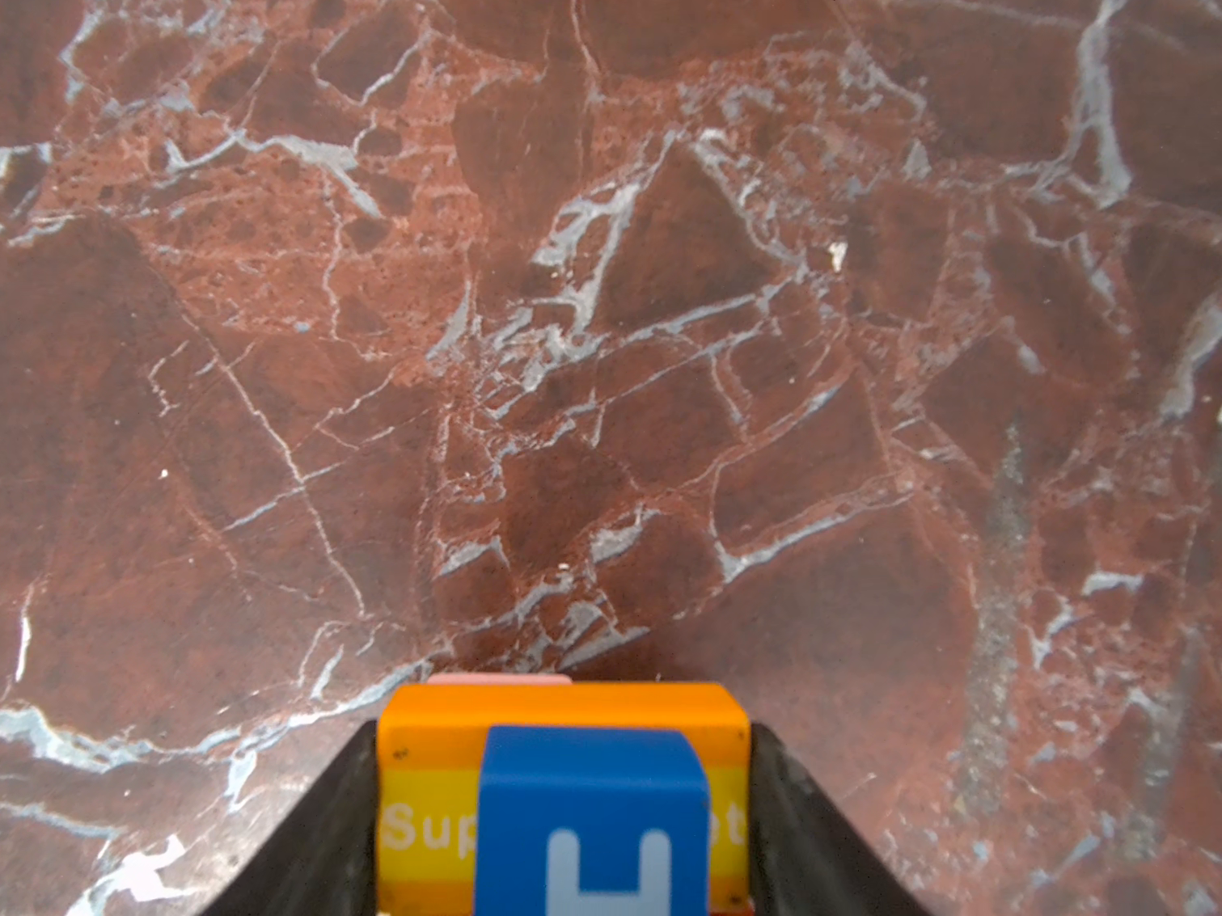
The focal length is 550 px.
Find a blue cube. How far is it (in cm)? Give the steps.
Position in the image: (595, 799)
Edges: (478, 820), (708, 825)
Apparent size = sqrt((708 - 478)^2 + (825 - 820)^2) = 230 px
Actual size ≈ 2.9 cm
Depth = focal length * actual size / apparent size = 550 * 2.9 / 230 = 6.9 cm
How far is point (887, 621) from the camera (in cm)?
13.1
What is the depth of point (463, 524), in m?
0.129
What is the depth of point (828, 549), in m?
0.131
